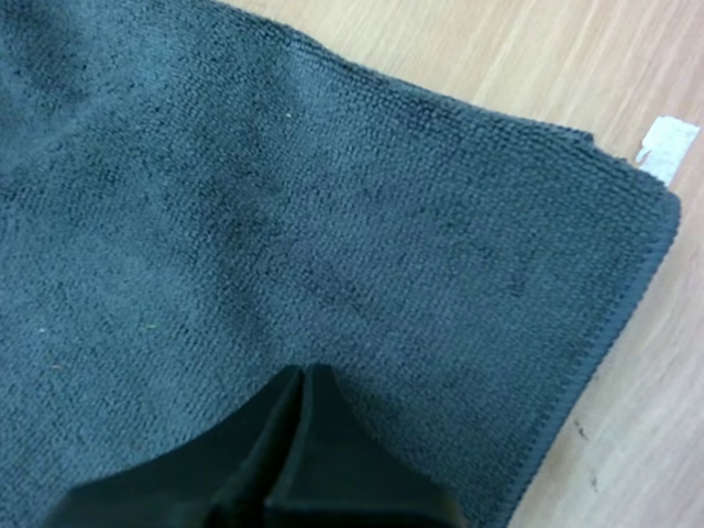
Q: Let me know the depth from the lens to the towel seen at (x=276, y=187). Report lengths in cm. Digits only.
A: 13.1
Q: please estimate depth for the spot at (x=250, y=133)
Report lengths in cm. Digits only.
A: 13.5
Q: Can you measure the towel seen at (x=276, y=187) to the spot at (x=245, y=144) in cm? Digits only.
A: 1.8
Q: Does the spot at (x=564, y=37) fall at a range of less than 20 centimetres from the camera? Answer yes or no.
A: yes
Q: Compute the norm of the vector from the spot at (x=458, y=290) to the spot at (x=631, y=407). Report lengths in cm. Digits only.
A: 5.8
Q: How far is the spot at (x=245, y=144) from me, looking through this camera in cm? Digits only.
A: 13.5
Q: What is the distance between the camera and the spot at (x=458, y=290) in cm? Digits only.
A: 11.6
